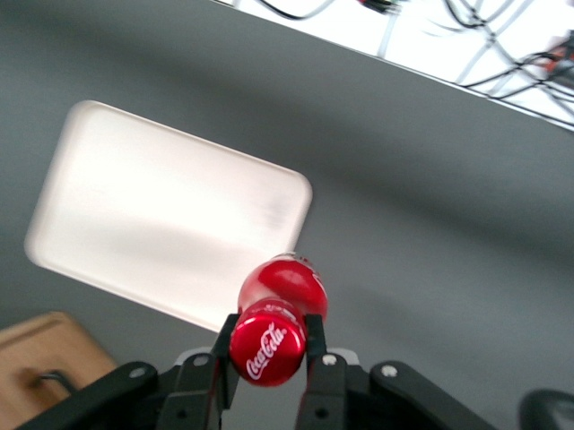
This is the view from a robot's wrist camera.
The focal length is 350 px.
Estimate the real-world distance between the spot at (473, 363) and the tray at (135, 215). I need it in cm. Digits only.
55.1

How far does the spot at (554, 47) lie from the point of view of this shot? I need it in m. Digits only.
0.508

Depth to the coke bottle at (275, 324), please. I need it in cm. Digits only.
11.9

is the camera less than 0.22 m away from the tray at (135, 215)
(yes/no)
no

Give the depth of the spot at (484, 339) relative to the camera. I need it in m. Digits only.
0.503

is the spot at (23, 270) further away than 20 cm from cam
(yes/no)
yes

